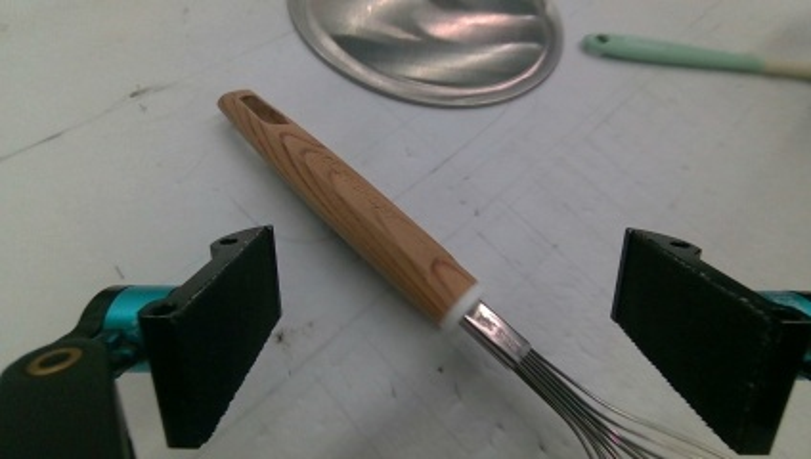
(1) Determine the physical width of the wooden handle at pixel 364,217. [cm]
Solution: 1.9 cm
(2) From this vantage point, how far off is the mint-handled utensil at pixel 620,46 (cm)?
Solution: 22.6 cm
